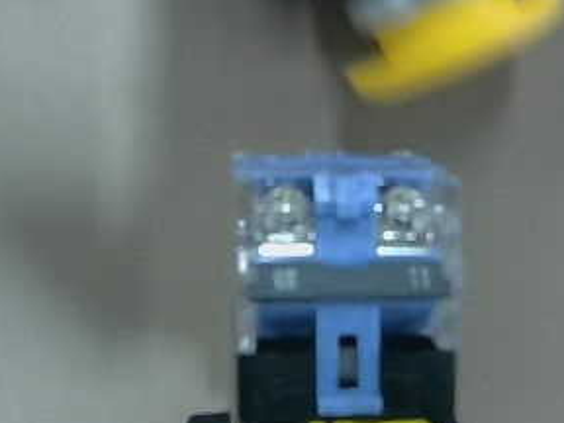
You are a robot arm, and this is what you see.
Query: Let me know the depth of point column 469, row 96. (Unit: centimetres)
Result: Looks like 18.0 centimetres.
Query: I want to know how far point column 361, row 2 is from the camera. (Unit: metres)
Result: About 0.146 metres from the camera.
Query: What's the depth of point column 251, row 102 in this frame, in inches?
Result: Maybe 6.9 inches.
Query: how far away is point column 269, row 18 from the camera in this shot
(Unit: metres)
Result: I'd say 0.172 metres.
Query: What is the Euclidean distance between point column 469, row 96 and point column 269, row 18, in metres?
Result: It comes to 0.043 metres.
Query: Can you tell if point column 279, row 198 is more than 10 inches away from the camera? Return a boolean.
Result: False
